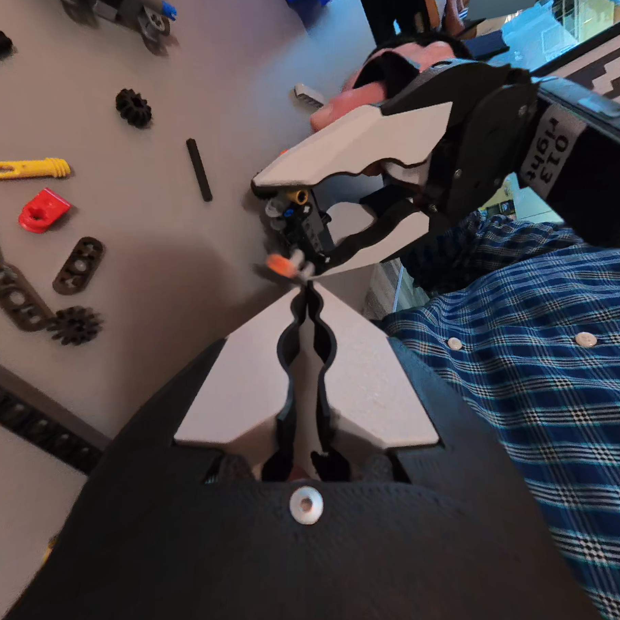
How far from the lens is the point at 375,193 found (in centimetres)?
20.3

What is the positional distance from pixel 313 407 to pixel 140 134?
0.185m

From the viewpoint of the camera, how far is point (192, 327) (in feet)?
0.439

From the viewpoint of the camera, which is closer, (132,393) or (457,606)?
(457,606)

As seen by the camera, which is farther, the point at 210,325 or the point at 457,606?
the point at 210,325

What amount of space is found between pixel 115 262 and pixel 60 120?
0.055m

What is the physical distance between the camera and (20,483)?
0.270 ft

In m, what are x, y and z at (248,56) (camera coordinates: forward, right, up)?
(0.196, -0.043, 0.178)

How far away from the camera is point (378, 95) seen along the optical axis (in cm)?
14.2

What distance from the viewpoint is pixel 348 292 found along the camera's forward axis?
0.261 m

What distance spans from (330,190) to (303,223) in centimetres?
12.9

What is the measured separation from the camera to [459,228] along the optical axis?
13.77 inches

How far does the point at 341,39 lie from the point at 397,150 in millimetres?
311

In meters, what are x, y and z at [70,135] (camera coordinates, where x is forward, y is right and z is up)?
(0.106, -0.092, 0.067)

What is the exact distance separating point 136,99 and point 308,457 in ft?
0.710

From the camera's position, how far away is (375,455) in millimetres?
60

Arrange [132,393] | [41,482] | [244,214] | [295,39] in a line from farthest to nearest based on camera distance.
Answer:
[295,39] > [244,214] > [132,393] > [41,482]

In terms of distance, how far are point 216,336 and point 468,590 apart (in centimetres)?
12.9

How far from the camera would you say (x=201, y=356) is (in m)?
0.087

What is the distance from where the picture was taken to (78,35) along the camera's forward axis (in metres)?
0.114

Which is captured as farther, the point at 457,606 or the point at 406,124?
the point at 406,124

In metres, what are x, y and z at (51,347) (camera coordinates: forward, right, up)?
(0.093, -0.088, -0.013)

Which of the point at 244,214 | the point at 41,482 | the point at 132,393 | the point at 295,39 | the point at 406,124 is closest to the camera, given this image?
the point at 41,482
